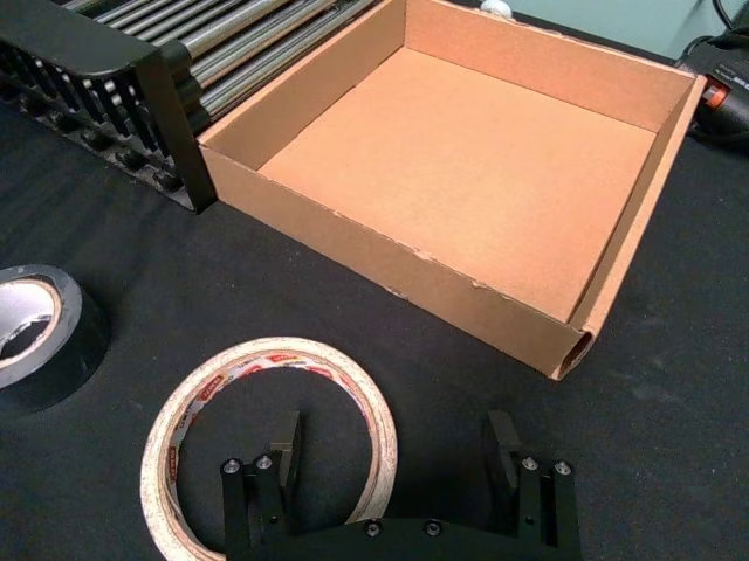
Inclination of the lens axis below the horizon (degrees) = 54
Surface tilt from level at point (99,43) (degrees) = 1
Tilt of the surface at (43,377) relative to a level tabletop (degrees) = 89
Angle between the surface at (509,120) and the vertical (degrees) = 90
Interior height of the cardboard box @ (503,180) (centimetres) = 4
